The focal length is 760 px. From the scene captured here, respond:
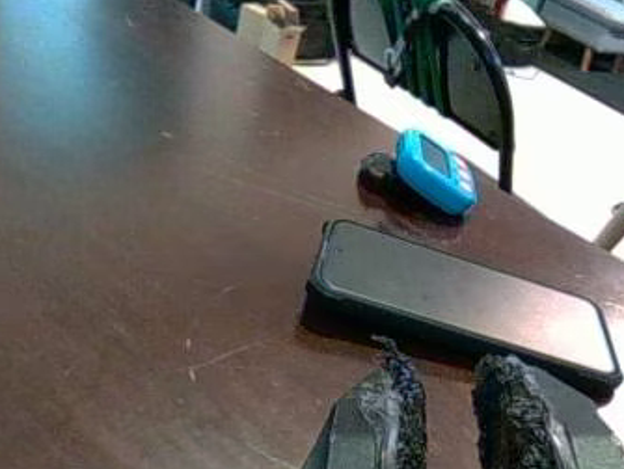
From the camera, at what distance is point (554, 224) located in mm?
503

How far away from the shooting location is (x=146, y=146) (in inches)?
18.11

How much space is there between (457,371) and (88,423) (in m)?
0.158

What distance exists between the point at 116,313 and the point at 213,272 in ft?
0.188

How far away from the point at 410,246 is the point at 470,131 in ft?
2.141

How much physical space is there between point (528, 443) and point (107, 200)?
13.31 inches

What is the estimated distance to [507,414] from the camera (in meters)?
0.091

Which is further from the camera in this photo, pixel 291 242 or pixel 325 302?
pixel 291 242

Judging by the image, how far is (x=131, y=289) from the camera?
331mm

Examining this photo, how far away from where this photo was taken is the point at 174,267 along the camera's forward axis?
1.165 feet

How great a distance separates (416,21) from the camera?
38.65 inches

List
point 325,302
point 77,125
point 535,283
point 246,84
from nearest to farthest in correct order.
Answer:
point 325,302, point 535,283, point 77,125, point 246,84

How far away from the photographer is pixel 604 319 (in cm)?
38.4

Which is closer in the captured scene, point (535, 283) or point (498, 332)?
point (498, 332)

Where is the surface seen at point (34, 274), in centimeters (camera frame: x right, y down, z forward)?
(-11.3, 1.7, 32.4)

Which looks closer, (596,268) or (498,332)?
(498,332)

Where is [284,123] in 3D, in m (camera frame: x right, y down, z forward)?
(-0.018, -0.076, 0.543)

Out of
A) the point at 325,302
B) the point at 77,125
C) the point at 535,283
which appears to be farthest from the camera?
the point at 77,125

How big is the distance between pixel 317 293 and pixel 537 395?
249 millimetres

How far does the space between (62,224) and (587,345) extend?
0.253 meters

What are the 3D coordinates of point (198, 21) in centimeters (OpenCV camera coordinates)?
(-9.9, -18.8, 70.7)

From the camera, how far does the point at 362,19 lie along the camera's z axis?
3.699 feet

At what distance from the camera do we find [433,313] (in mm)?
343
